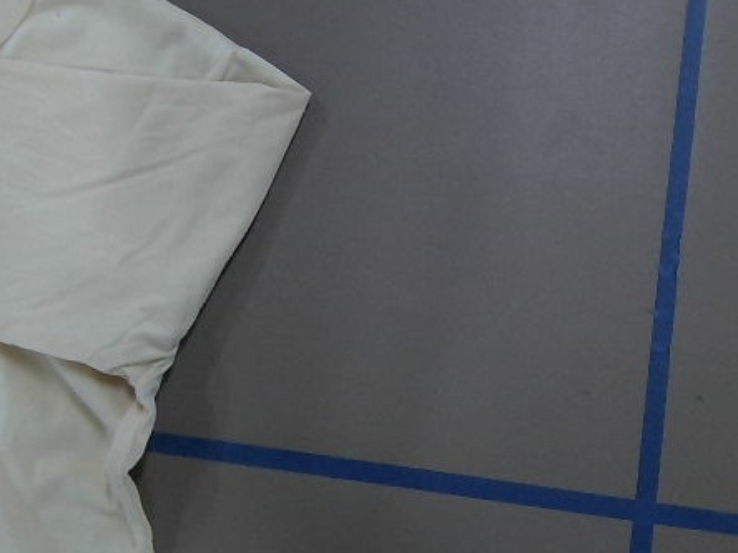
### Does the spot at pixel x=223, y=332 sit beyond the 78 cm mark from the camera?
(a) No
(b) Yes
a

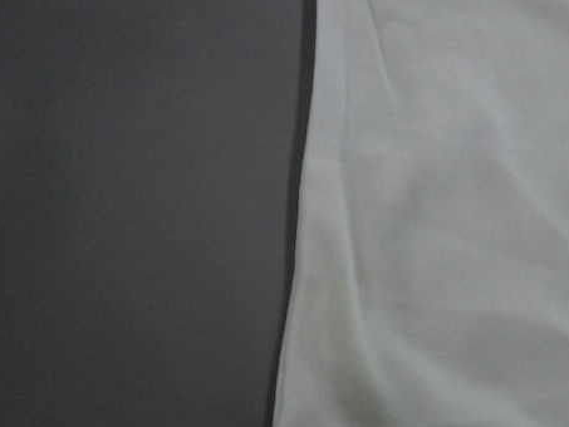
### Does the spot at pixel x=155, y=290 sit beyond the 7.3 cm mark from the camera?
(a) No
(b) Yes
b

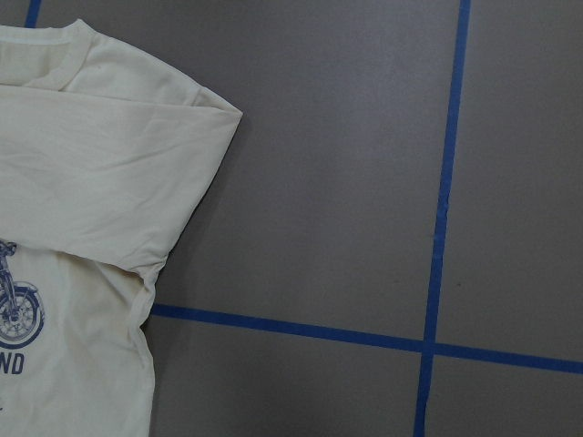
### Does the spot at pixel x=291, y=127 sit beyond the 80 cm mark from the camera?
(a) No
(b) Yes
a

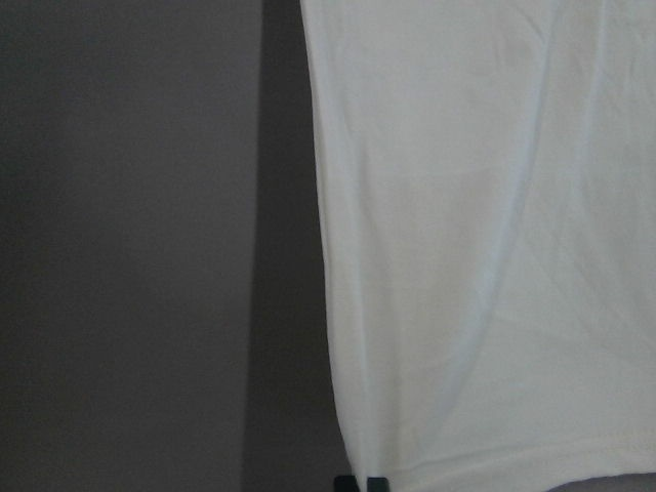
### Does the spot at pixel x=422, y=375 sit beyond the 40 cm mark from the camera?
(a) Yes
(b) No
b

